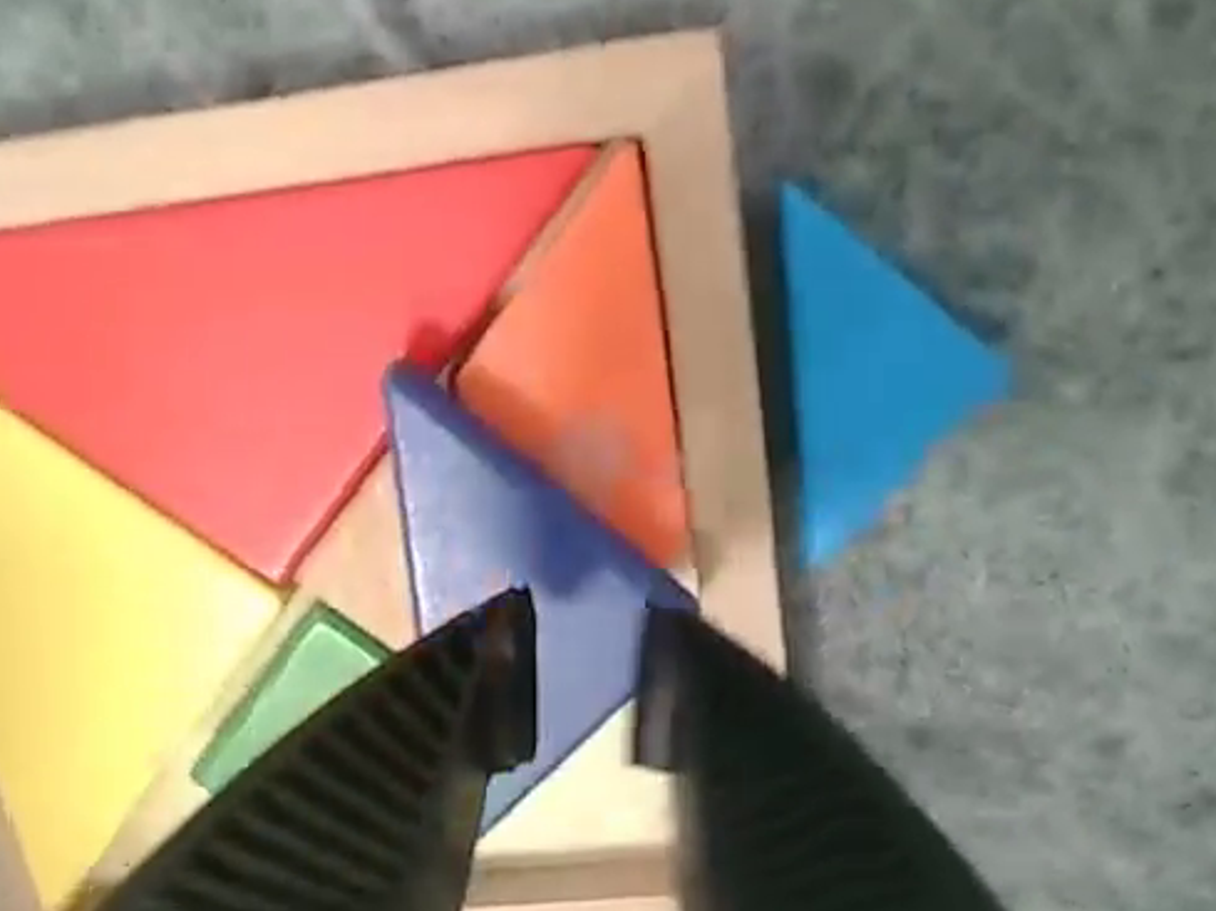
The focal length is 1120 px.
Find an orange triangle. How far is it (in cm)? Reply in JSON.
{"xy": [594, 385], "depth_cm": 13.2}
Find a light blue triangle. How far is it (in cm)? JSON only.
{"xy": [867, 385], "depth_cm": 13.1}
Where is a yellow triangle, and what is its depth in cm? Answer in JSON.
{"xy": [38, 584], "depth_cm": 14.8}
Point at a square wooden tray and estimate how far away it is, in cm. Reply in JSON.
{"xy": [311, 115], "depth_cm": 12.4}
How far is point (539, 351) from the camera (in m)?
0.131
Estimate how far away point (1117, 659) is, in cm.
14.8
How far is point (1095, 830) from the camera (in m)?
0.156
